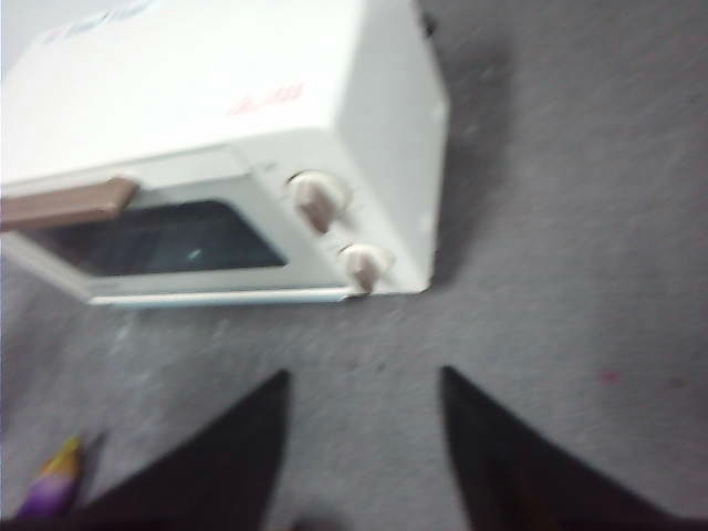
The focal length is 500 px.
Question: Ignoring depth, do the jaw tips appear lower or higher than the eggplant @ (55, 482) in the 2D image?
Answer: Higher.

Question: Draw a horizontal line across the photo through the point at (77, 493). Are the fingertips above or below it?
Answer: Above.

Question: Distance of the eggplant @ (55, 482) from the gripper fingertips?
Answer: 41.8 cm.

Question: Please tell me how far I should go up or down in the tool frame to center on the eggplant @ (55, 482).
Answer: Down by 24.8 cm.

